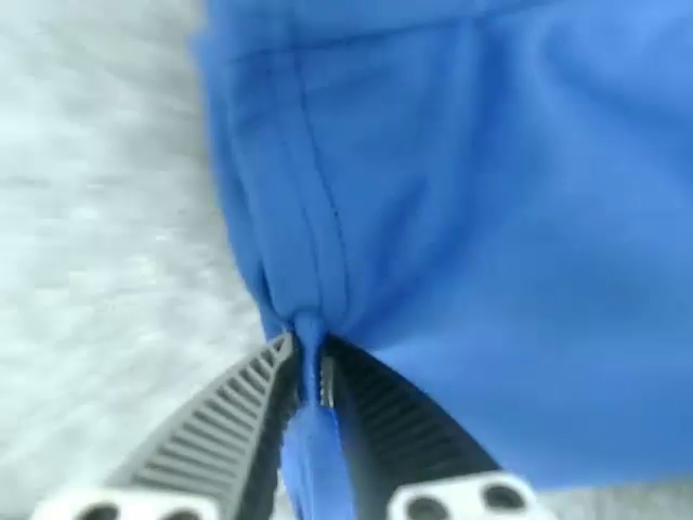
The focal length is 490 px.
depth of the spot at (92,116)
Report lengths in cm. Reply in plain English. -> About 14.7 cm from the camera.
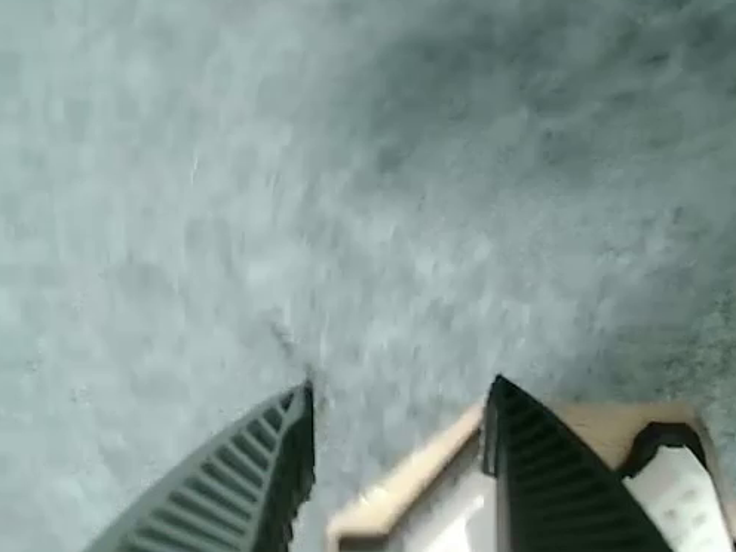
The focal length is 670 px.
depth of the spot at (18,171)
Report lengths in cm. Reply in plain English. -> About 15.4 cm from the camera.
